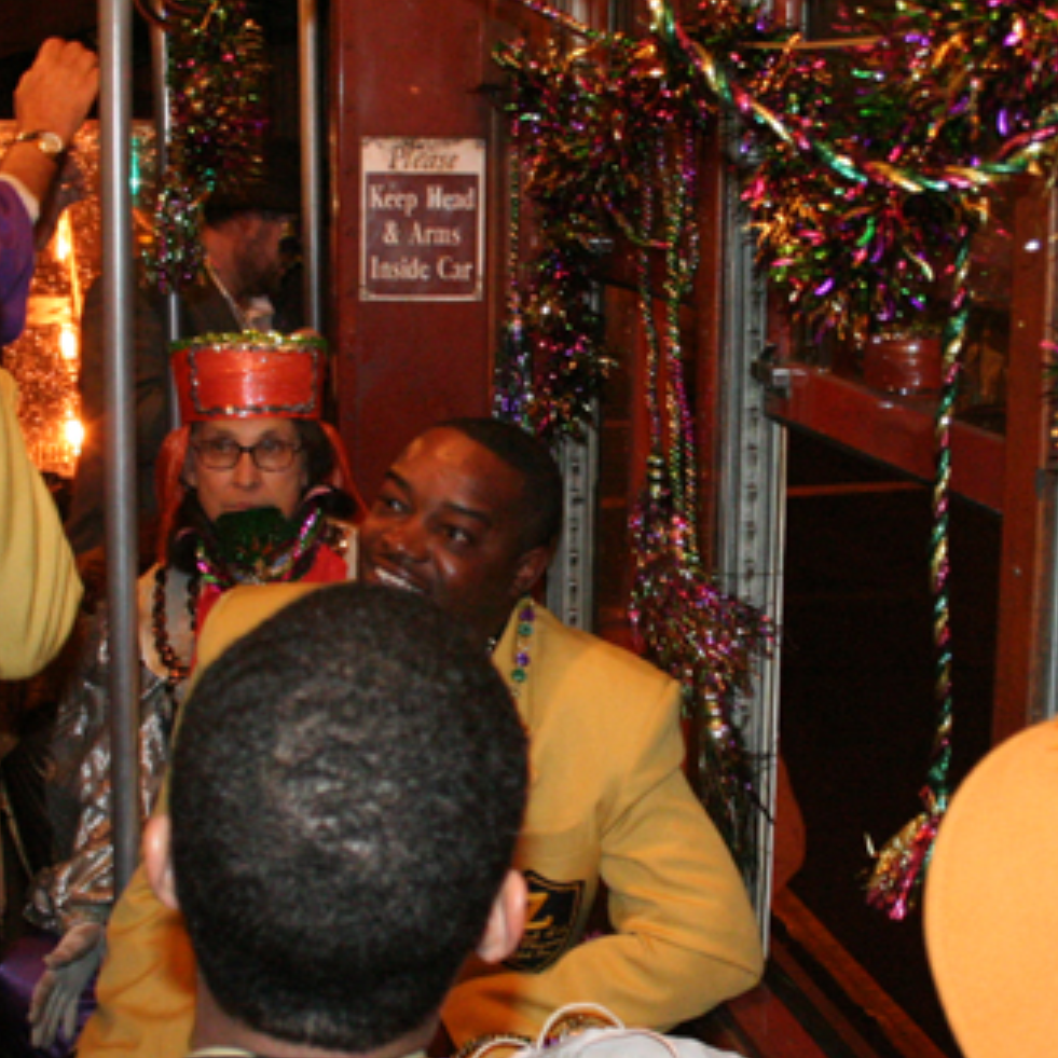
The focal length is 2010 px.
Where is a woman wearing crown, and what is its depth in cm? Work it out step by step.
Position in the image: (208, 545)
Opposite edges: (33, 1030), (299, 338)
Apparent size = √((299 − 33)² + (1030 − 338)²) = 741 px
Actual size ≈ 77.2 cm
Depth = focal length × actual size / apparent size = 2010 × 77.2 / 741 = 209.4 cm
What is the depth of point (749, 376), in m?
2.163
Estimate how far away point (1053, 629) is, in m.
1.531
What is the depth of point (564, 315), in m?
2.440
